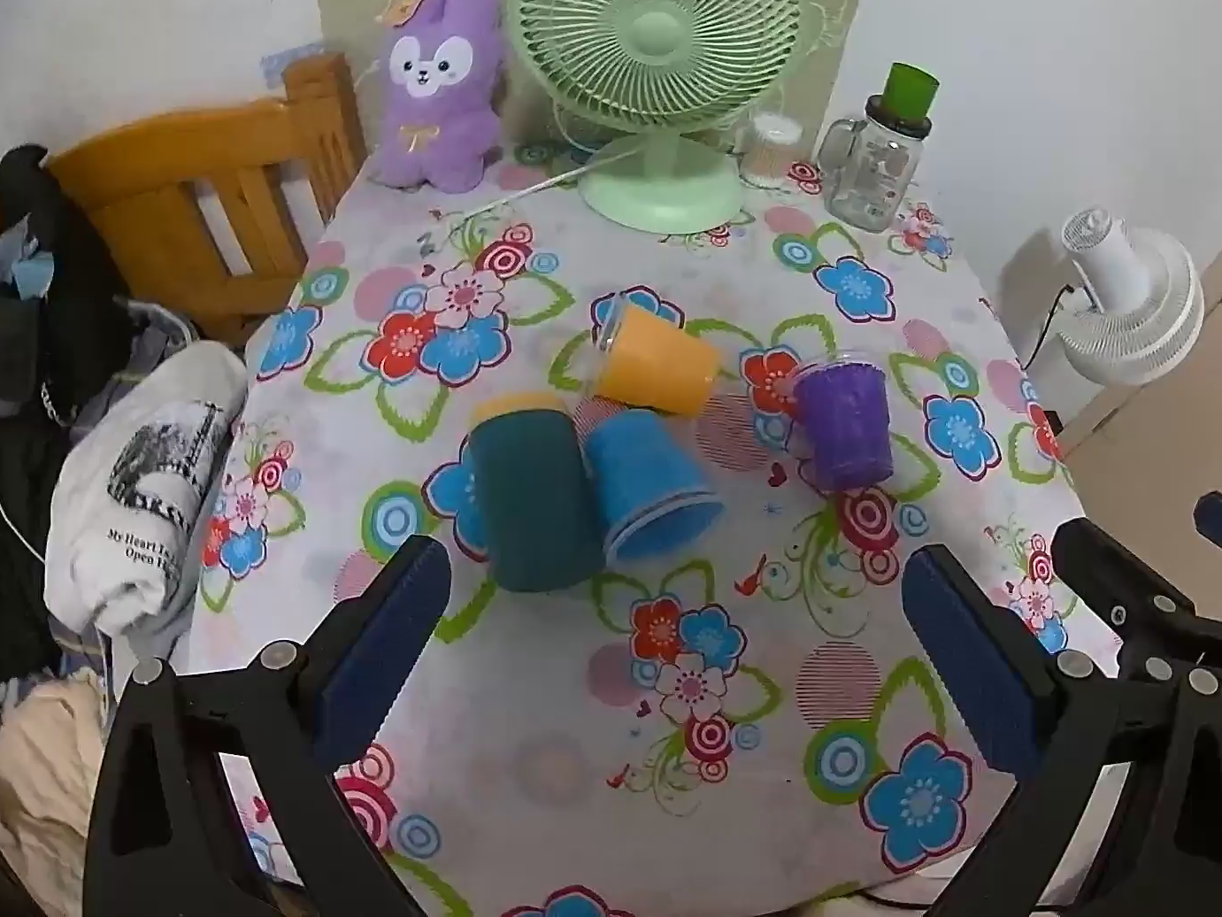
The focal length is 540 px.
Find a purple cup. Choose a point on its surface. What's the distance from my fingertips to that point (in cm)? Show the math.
Where the fingertips would meet: at (671, 524), depth ≈ 13.1 cm
Purple cup: at (842, 403), depth ≈ 34.4 cm
Ahead = object depth − fingertip depth = 34.4 − 13.1 = 21.3 cm
Right of the fingertips ≈ 11.2 cm
Down from the fingertips ≈ -2.1 cm
Total distance = √(ahead² + right² + down²) = √(21.3² + 11.2² + (-2.1)²) = 24.2 cm
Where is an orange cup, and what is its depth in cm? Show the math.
Position in the image: (650, 363)
Opposite edges: (598, 343), (715, 378)
Span in the image = √((715 − 598)² + (378 − 343)²) = 122 px
Actual span ≈ 8.0 cm
Depth = focal length × actual span ÷ span in the image = 540 × 8.0 ÷ 122 = 35.4 cm
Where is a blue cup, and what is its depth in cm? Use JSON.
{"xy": [656, 495], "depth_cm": 27.6}
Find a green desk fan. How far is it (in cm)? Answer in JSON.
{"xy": [656, 0], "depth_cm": 29.9}
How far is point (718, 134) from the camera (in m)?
0.606
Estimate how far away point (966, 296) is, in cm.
53.1
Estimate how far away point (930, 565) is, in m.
0.098
